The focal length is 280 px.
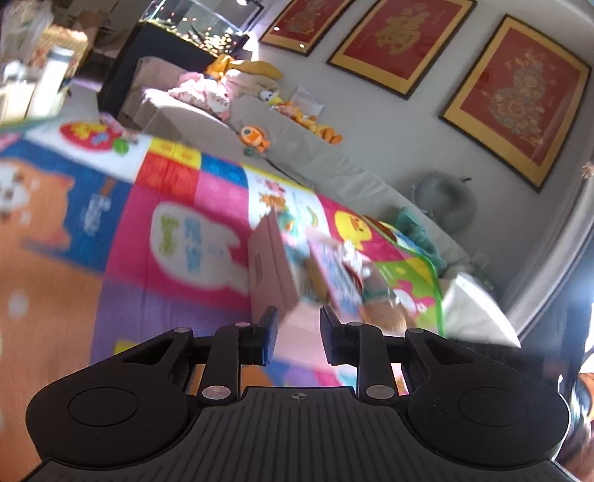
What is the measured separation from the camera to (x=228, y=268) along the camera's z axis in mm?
312

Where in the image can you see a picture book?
[334, 271]

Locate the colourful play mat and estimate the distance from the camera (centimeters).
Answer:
(149,230), 27.2 centimeters

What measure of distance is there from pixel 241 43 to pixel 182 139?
1.767m

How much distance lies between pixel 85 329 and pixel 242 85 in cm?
206.6

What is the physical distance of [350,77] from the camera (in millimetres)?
1585

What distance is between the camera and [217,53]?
6.416ft

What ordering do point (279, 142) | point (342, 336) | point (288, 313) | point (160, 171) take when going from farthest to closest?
point (279, 142) → point (160, 171) → point (288, 313) → point (342, 336)

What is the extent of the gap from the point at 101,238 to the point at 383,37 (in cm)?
201.3

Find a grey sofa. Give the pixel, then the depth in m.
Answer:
(334, 174), 1.361 m

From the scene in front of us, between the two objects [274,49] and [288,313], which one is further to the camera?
[274,49]

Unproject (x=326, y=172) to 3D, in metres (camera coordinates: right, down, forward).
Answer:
(0.144, -0.367, 1.383)

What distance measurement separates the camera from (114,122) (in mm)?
1181

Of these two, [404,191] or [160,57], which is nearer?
[404,191]

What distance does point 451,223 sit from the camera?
115.2cm

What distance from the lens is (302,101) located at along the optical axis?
5.750 feet

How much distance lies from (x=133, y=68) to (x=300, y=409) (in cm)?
239.2

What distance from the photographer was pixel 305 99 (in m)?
1.743

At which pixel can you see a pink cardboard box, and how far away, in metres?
[269,267], 0.286 metres

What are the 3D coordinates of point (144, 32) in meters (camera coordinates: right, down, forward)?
(-1.164, -1.610, 1.389)

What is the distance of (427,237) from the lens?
100.3cm
